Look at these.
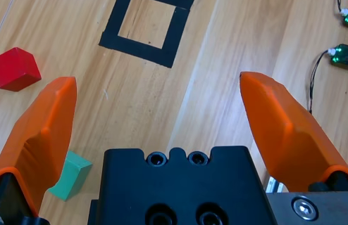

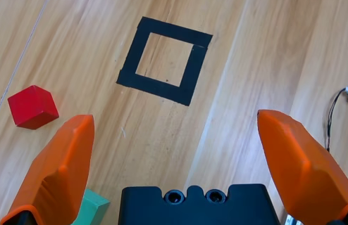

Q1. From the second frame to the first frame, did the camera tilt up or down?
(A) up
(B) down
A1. (B)

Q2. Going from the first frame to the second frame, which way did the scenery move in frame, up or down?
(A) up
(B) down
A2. (B)

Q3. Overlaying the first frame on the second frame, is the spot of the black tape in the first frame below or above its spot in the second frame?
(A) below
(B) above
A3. (B)

